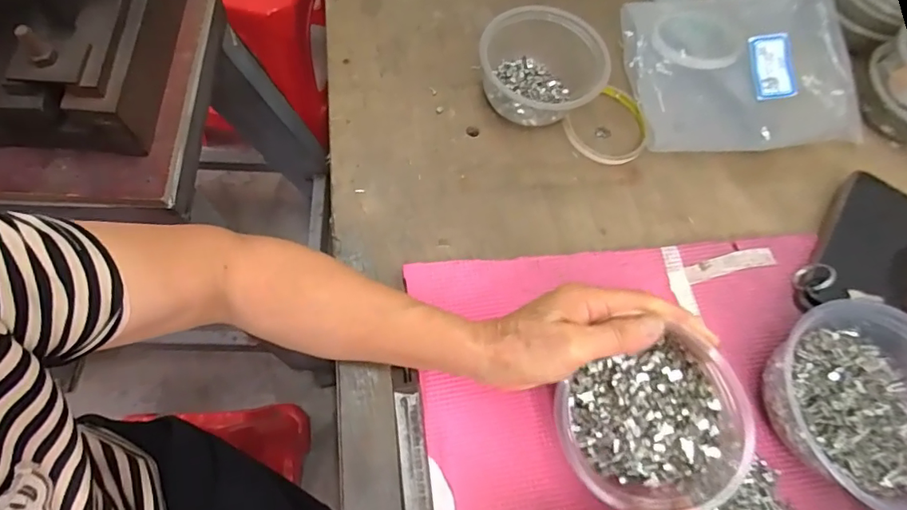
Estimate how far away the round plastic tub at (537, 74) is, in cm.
47.3
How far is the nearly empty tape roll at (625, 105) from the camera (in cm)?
48.3
